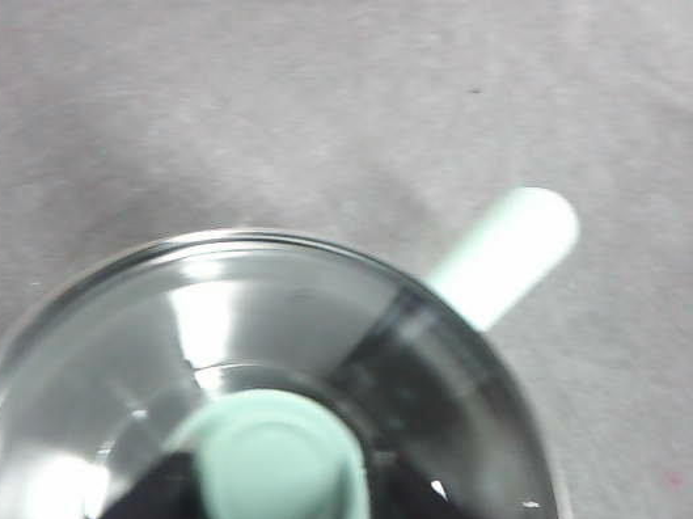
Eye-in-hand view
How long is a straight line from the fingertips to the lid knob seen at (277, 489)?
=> roughly 0.014 meters
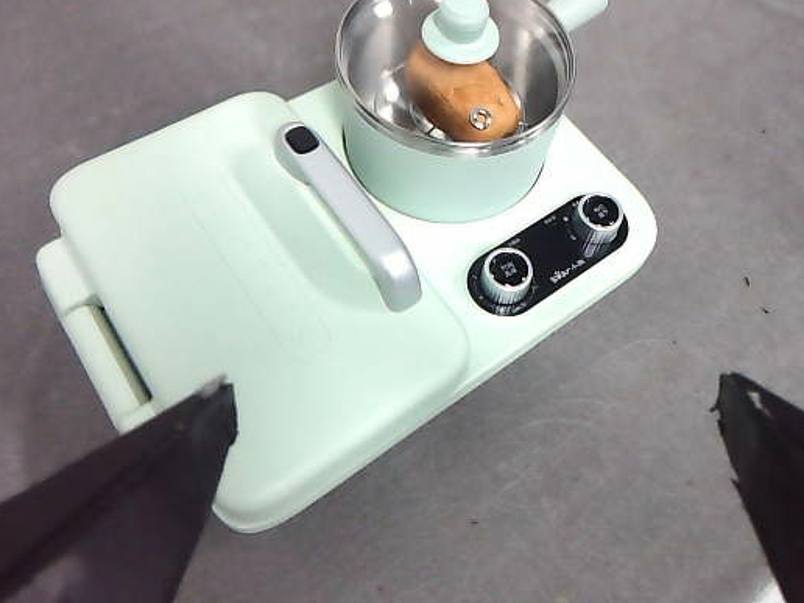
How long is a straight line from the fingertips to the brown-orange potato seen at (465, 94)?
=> roughly 0.350 meters
